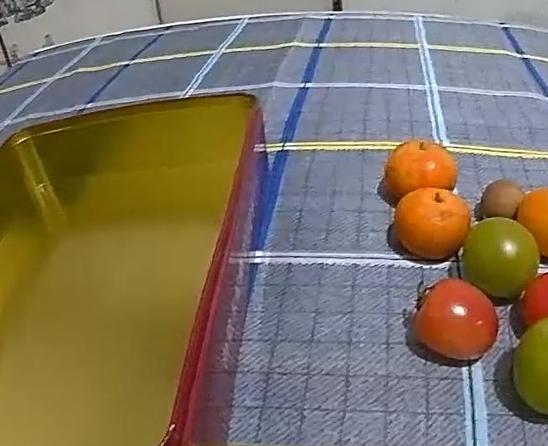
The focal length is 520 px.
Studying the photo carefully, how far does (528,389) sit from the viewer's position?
16.5cm

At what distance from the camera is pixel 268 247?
0.270 metres

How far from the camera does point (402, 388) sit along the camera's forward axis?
19.3 centimetres

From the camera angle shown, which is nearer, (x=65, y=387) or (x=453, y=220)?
(x=65, y=387)

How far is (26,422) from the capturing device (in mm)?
200

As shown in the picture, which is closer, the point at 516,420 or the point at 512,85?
the point at 516,420

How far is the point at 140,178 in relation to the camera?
1.117 ft

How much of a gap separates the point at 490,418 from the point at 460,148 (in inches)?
7.93

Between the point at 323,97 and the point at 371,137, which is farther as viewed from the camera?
the point at 323,97

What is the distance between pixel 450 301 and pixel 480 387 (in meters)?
0.038

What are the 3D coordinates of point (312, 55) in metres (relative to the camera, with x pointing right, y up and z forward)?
(0.034, 0.166, 0.492)

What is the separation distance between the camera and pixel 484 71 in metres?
0.440

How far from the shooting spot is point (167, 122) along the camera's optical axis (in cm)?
32.5

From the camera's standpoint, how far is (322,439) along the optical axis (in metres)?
0.180

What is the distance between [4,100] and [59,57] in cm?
12.1

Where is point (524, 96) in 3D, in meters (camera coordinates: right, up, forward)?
(0.205, 0.117, 0.397)

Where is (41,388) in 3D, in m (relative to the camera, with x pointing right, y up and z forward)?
(-0.109, -0.070, 0.214)

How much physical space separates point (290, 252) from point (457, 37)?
1.271ft

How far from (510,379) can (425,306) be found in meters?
0.048

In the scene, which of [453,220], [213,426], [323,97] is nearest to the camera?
[213,426]

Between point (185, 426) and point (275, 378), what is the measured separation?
6.8 cm

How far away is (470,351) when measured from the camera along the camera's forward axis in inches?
7.41

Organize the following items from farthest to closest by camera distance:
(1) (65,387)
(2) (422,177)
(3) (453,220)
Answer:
(2) (422,177), (3) (453,220), (1) (65,387)
